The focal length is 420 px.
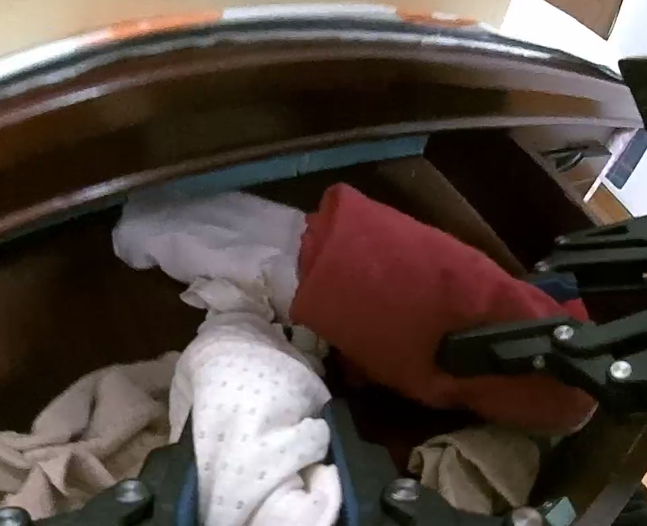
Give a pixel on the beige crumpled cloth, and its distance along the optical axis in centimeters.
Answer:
(43,447), 10.6 centimeters

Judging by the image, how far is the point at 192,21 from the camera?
0.11 metres

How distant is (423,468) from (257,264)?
5.18 inches

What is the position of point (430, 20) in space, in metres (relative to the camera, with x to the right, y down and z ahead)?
(0.052, -0.113, 0.164)

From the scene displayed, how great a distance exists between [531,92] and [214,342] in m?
0.24

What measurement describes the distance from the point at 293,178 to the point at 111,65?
0.681 feet

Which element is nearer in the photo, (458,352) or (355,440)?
(355,440)

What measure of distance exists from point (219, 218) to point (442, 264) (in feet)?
0.46

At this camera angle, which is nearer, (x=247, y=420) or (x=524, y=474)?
(x=247, y=420)

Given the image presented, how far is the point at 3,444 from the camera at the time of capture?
97mm

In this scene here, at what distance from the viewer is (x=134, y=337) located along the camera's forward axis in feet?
0.67

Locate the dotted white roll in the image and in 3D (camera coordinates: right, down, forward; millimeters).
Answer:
(259, 447), at (-13, 40, 82)

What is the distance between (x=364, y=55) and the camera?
0.471 feet

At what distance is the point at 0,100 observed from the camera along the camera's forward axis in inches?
3.39

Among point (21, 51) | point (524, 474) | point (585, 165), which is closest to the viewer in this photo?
point (21, 51)

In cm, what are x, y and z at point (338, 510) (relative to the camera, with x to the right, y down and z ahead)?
(0.4, 5.0, 7.3)

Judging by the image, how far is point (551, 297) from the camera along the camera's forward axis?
156 mm

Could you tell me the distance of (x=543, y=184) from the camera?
0.27m

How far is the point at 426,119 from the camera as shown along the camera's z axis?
7.88 inches
